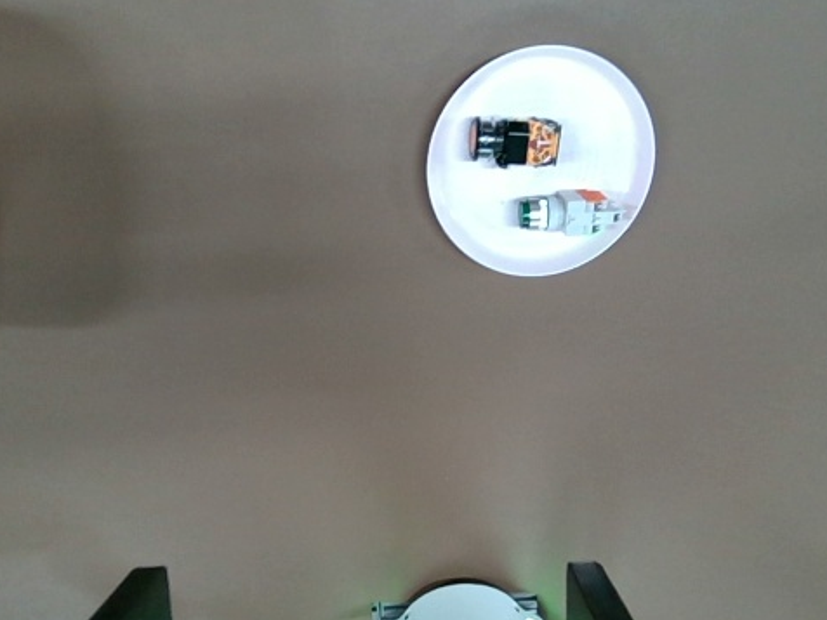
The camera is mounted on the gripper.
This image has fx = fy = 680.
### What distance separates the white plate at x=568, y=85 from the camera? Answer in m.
0.523 m

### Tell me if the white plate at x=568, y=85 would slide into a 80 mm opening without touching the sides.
no

